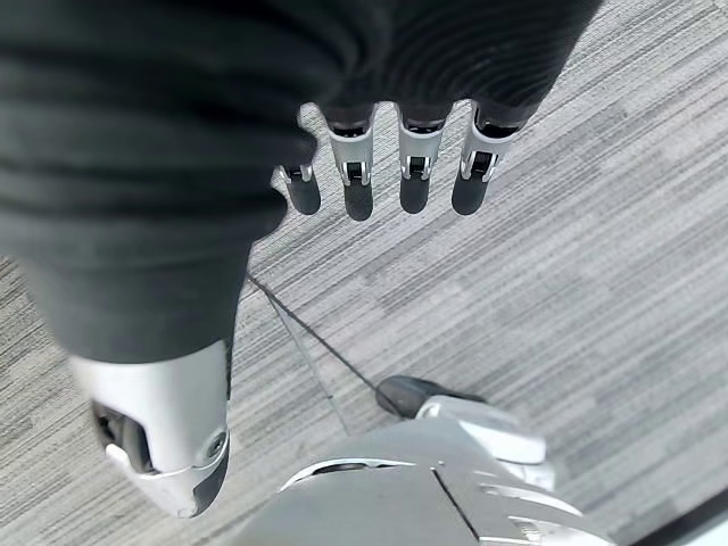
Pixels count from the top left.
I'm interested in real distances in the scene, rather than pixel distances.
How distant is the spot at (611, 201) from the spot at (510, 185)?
146 mm
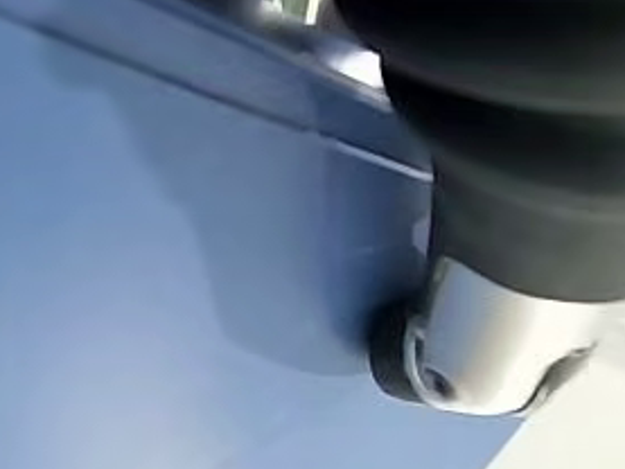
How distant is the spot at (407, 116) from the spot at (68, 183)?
35 mm
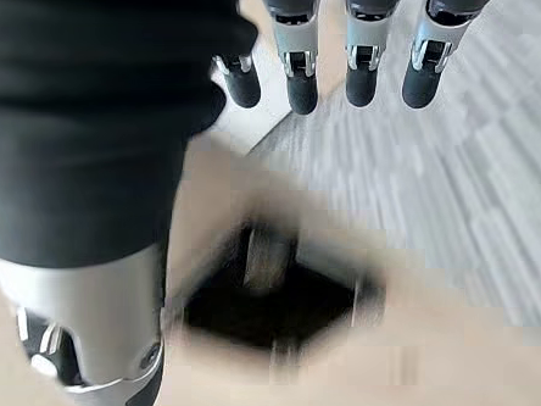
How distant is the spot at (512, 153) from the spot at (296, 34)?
913 mm
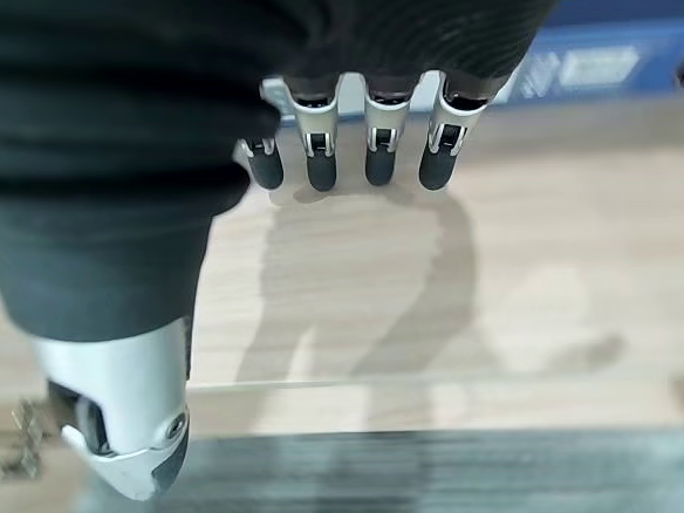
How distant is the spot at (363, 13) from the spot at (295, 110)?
78 mm
